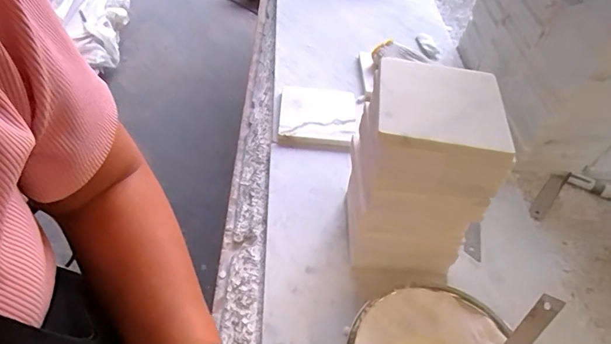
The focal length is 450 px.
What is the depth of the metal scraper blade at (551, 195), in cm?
56.7
